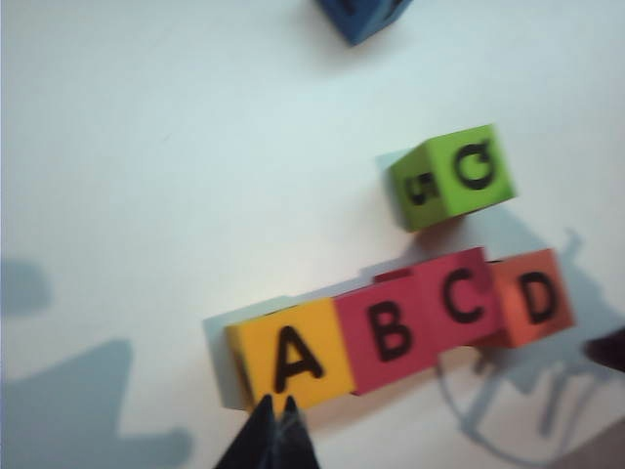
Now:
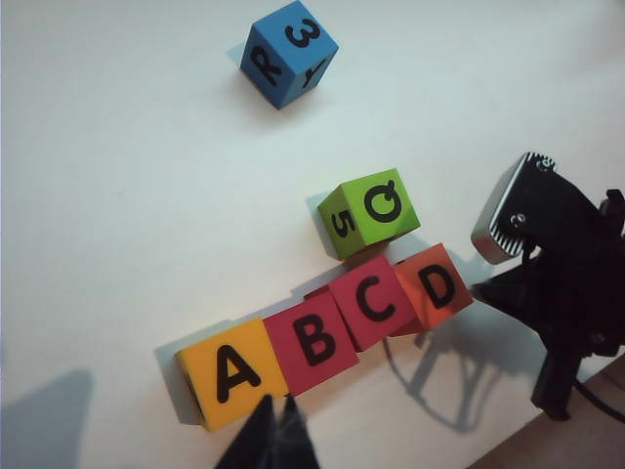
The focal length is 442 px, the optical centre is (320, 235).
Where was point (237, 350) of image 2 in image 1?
[300, 333]
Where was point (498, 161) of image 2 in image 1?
[600, 125]
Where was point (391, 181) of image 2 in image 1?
[486, 139]
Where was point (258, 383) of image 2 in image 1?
[321, 375]
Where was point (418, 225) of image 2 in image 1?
[515, 194]
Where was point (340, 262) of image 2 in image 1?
[412, 234]
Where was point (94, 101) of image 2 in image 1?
[139, 26]
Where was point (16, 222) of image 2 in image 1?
[48, 165]
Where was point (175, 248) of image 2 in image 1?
[227, 207]
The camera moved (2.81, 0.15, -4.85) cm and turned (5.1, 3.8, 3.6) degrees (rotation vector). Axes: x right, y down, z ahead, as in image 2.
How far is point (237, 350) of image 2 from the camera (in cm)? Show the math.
Same point in image 1: (300, 333)
Lens distortion: small
Corrected for the turn = (300, 333) rotated by (-5.1, -3.8, -3.6) degrees = (277, 378)
Shift in x = 277 - 237 = 40 px
Pixels from centre = 277 - 320 = -43 px
Depth = (focal length · move right - pixels from centre · move ahead) / shift = (442 · 2.81 - (-43) · (-4.85)) / 40 = (1242.02 - 208.55) / 40 = 1033.47 / 40 = 25.8 cm
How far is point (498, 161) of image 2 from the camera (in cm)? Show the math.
Same point in image 1: (600, 125)
Lens distortion: small
Corrected for the turn = (600, 125) rotated by (-5.1, -3.8, -3.6) degrees = (550, 154)
Shift in x = 550 - 498 = 52 px
Pixels from centre = 550 - 320 = 230 px
Depth = (focal length · move right - pixels from centre · move ahead) / shift = (442 · 2.81 - 230 · (-4.85)) / 52 = (1242.02 - (-1115.5)) / 52 = 2357.52 / 52 = 45.3 cm
